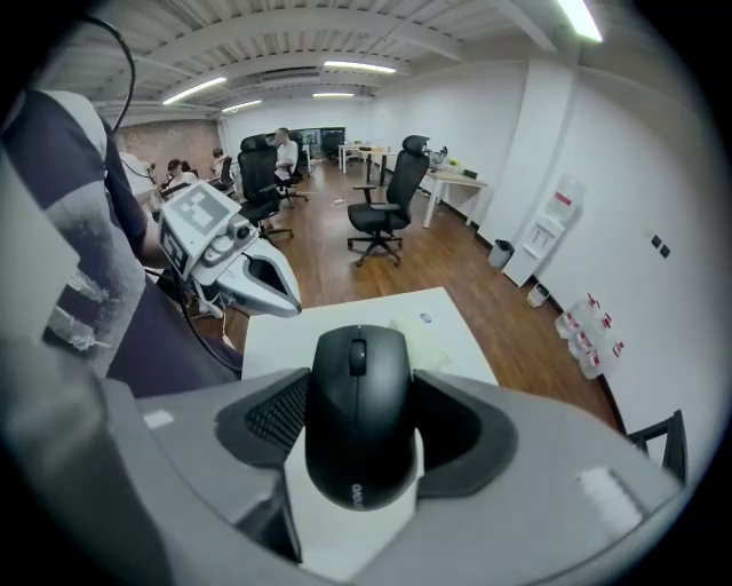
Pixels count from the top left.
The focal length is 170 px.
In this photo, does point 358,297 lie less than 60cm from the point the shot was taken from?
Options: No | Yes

No

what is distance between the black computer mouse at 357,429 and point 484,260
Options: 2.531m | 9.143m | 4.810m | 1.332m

2.531m

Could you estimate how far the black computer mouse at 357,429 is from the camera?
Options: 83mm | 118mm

83mm

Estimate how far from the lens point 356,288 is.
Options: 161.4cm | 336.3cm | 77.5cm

161.4cm

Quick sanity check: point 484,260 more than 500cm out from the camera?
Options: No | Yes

No

